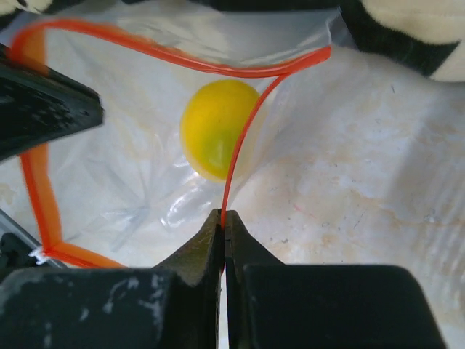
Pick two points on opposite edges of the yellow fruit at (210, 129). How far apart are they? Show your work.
True size ≈ 7.3 cm
Edges: (194, 169), (231, 79)
Size in pixels = √((231 - 194)² + (169 - 79)²) = 97 px
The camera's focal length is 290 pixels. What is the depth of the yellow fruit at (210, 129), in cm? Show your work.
Depth = focal length × true size / size in pixels = 290 × 7.3 / 97 = 21.8 cm
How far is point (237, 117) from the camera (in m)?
0.202
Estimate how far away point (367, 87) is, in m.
0.267
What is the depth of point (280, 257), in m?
0.288
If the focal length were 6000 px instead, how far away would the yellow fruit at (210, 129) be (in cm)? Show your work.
Depth = focal length × true size / size in pixels = 6000 × 7.3 / 97 = 451.5 cm
